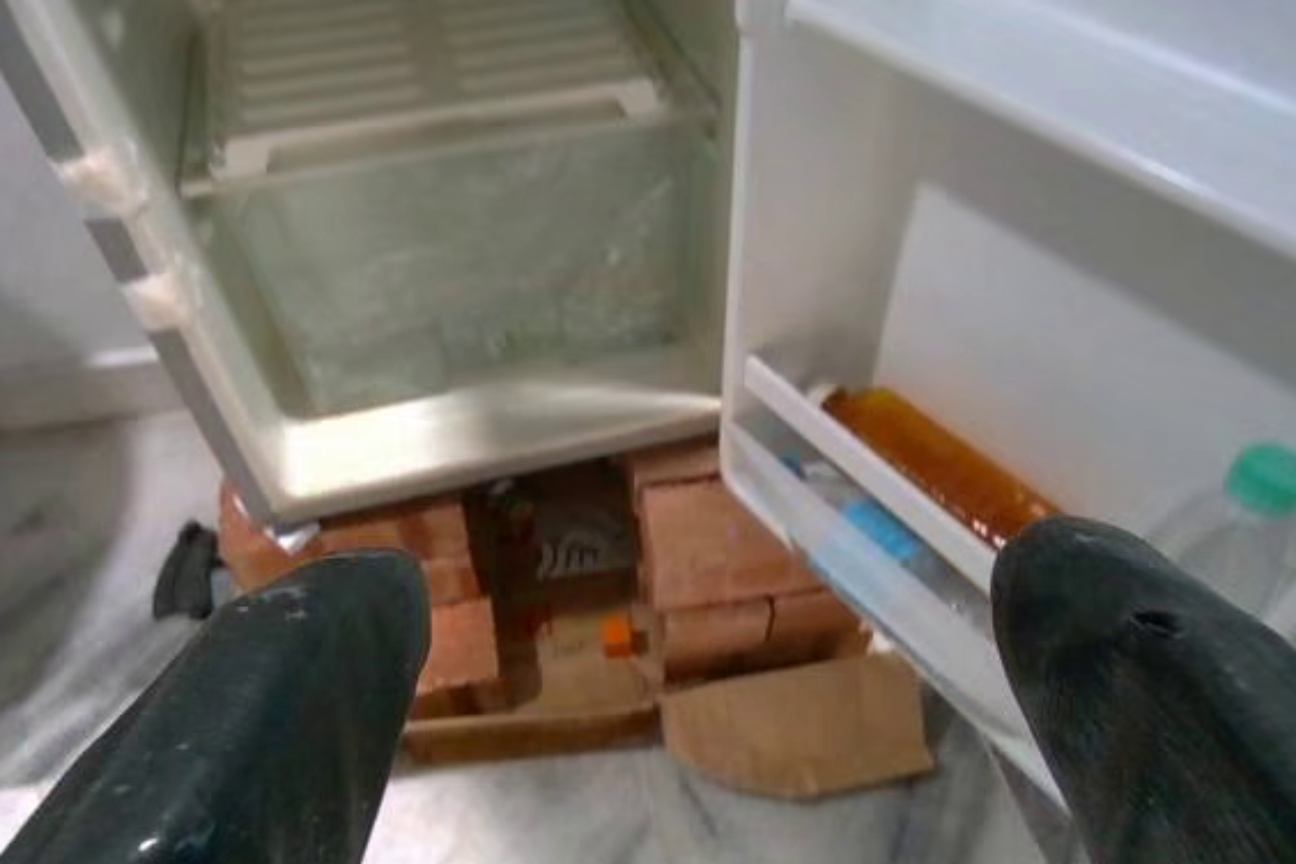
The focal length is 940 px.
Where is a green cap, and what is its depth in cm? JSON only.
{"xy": [1248, 495], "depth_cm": 40.0}
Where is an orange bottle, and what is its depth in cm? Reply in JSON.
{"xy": [943, 467], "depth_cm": 57.7}
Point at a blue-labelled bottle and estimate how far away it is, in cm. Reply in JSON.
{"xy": [862, 534], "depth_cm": 55.8}
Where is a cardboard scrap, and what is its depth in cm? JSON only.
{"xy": [791, 727], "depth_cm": 83.2}
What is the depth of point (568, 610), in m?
0.95
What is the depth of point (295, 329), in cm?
75.1
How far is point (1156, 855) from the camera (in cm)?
7.5
